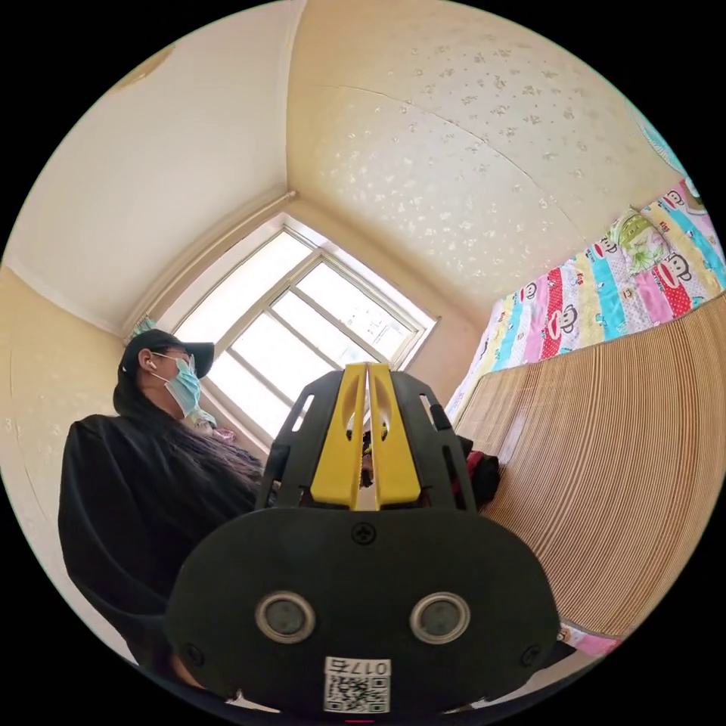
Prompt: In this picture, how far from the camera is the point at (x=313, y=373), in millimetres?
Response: 1832mm

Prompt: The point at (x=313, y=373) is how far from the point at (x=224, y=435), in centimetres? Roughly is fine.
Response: 90cm

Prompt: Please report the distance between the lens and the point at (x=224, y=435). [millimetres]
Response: 1335mm

